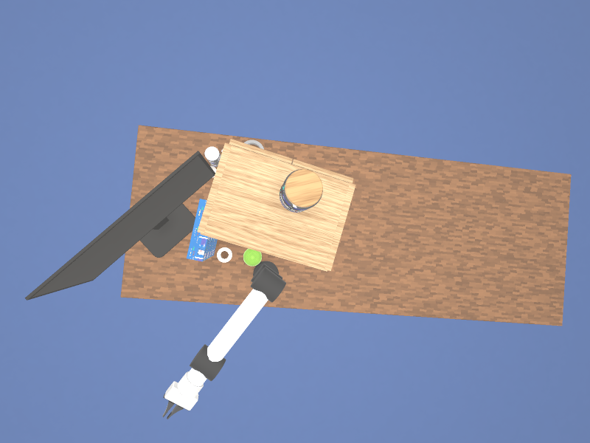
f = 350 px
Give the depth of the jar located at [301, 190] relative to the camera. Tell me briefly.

About 0.72 m.

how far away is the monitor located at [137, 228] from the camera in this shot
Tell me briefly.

It's 1.09 m away.

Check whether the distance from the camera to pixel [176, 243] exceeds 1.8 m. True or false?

False

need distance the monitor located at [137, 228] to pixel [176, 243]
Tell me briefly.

Close to 0.30 m.

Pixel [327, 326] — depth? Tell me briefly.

Estimated at 2.24 m.

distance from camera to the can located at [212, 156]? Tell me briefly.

Maybe 1.29 m.

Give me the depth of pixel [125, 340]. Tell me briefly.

It's roughly 2.11 m from the lens.

